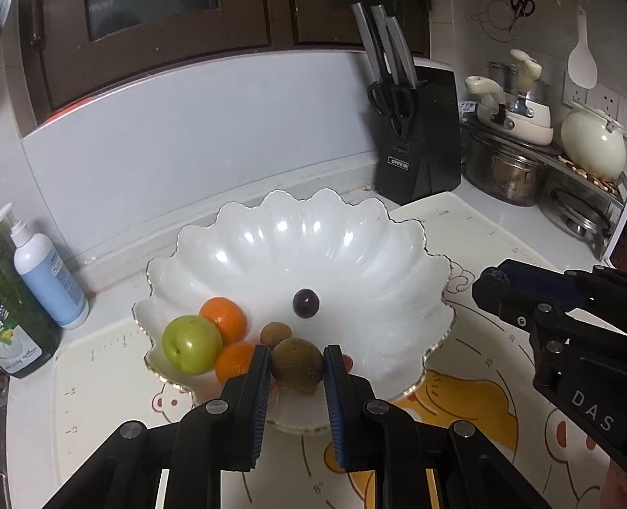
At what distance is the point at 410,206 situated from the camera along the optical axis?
1.438 ft

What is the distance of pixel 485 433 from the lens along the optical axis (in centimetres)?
17.6

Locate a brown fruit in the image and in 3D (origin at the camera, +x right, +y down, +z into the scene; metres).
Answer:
(298, 365), at (-0.006, 0.043, 0.106)

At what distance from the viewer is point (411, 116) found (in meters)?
0.36

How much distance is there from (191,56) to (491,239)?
0.52 metres

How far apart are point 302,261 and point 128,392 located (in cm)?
24.4

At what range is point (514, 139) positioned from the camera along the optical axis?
417 mm

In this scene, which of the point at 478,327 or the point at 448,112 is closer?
the point at 478,327

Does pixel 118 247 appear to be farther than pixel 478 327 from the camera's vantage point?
Yes

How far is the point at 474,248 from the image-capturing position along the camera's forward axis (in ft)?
1.21

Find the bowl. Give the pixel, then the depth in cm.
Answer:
[393, 262], 30.1 cm

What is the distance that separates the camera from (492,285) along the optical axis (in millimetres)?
126

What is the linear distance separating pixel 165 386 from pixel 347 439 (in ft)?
0.76

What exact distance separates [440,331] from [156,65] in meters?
0.46

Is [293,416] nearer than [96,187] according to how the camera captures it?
Yes

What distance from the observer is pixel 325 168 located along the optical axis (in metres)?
0.47

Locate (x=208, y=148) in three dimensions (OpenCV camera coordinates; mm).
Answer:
(-138, -145, 348)

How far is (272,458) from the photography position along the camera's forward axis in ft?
0.58

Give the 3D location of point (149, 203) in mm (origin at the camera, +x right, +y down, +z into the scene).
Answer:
(-218, -73, 338)
